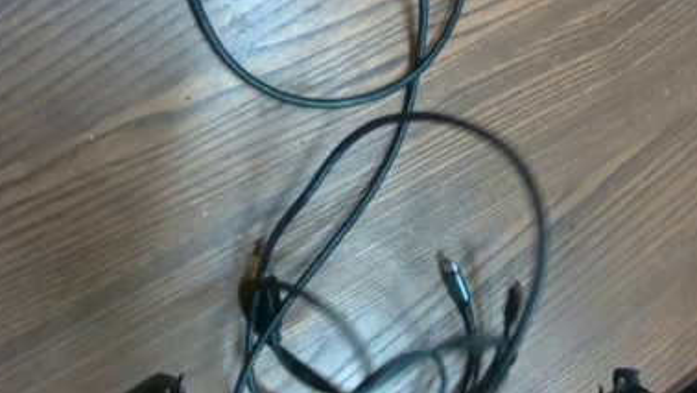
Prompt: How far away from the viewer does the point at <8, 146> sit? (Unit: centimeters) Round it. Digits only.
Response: 29

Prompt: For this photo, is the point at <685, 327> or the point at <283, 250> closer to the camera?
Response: point at <283, 250>

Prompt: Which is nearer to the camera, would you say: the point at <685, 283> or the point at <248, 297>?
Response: point at <248, 297>

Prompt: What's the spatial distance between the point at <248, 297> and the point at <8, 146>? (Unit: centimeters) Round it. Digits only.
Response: 14

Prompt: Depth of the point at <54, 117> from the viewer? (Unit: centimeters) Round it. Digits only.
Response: 29

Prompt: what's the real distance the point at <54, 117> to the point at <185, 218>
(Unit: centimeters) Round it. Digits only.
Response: 8

